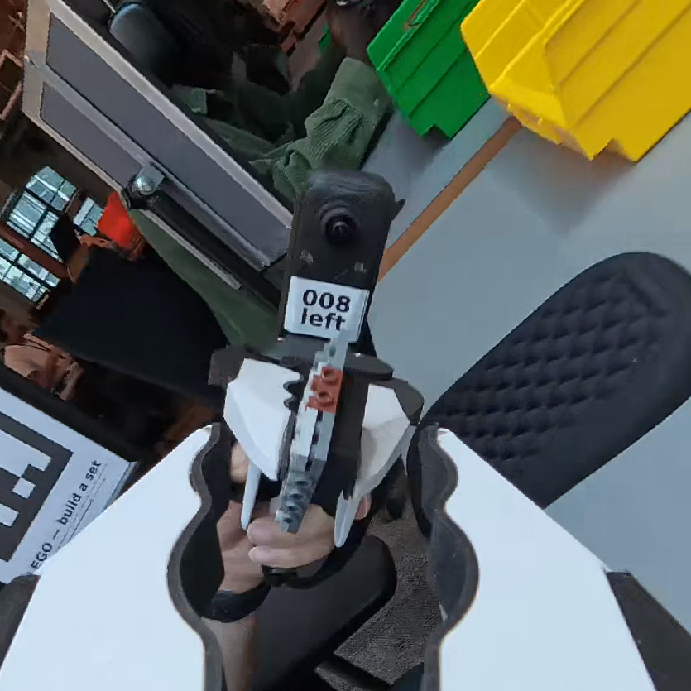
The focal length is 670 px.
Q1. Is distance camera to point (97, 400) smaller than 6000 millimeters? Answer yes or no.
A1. yes

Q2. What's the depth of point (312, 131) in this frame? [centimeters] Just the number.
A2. 102.3

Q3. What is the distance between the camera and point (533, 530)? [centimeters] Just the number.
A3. 9.8

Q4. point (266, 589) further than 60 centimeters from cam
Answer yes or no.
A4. no

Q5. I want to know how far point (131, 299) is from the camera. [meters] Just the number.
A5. 1.394

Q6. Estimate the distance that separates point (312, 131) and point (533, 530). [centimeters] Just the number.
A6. 97.8

